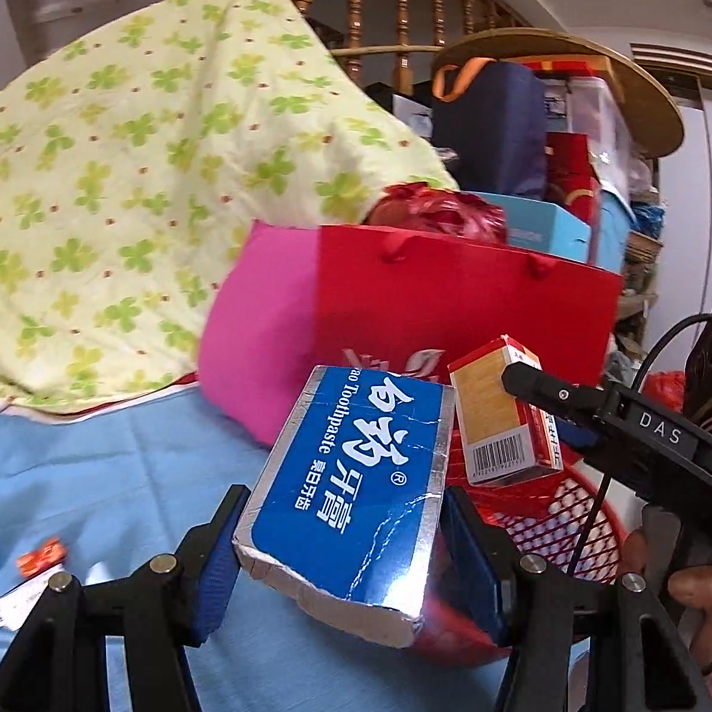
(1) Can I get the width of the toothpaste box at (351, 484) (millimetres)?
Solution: 55 millimetres
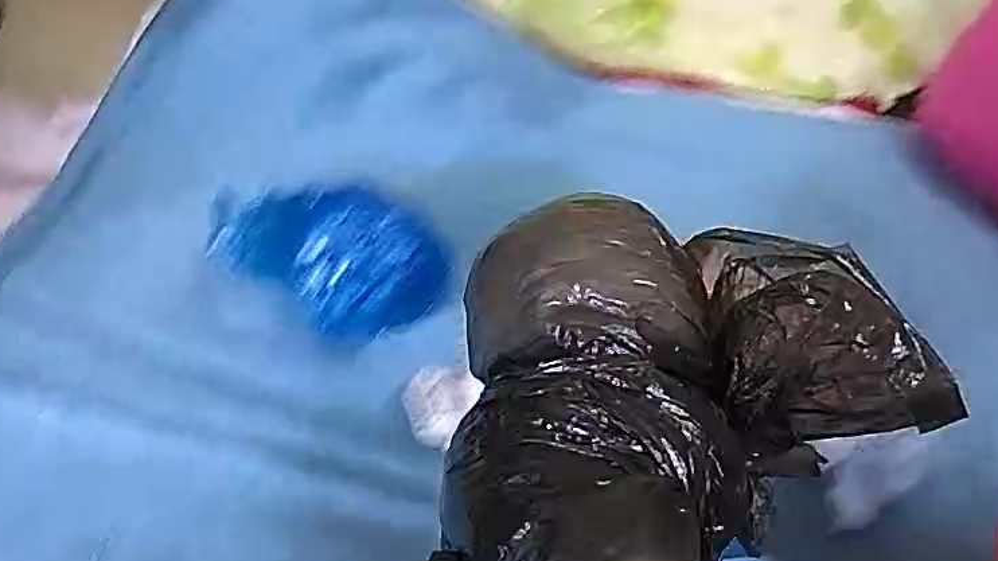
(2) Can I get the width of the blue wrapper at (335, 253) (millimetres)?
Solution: 61 millimetres
